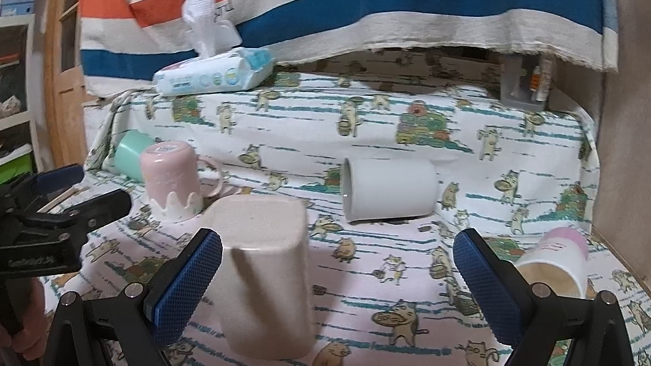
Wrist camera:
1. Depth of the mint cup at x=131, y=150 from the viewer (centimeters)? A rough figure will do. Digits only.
40
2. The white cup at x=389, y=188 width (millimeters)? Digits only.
73
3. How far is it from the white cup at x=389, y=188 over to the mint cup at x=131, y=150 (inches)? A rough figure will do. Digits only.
17
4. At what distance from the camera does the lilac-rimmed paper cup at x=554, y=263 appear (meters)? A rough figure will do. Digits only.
0.14
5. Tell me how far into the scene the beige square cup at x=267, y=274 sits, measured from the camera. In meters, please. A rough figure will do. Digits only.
0.13
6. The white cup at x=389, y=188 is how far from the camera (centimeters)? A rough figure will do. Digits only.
31
